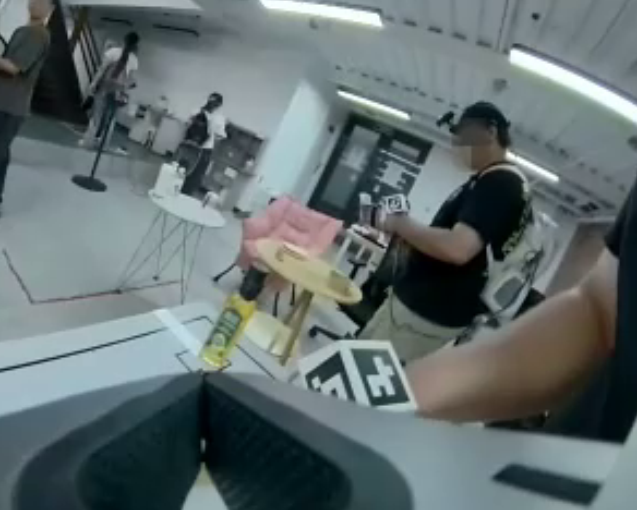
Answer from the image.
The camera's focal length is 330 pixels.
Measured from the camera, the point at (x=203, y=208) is 1.9 m away.
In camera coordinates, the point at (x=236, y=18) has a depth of 3.7 m.
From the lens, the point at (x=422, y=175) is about 5.4 m away.
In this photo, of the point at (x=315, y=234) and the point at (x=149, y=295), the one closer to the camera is the point at (x=149, y=295).
